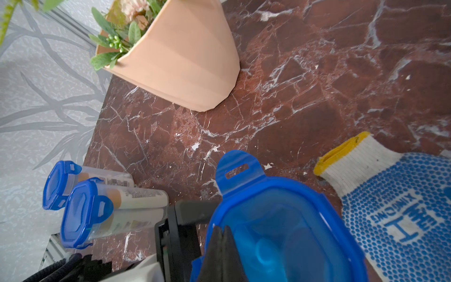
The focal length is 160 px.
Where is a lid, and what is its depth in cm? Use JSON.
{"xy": [88, 209], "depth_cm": 21.0}
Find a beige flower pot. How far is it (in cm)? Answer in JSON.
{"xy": [182, 62], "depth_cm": 21.3}
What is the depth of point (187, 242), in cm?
14.5
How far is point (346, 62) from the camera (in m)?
0.232
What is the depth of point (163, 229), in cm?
15.5
